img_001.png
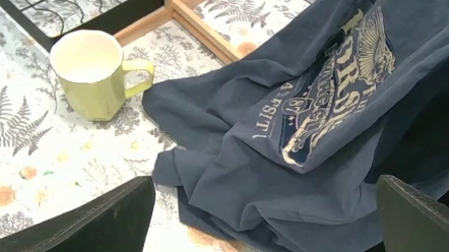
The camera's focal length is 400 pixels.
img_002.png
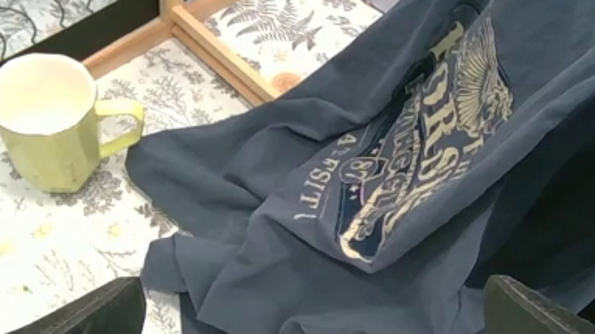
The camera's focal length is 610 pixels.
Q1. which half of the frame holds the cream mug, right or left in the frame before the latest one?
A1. left

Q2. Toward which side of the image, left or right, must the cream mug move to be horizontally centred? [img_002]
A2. right

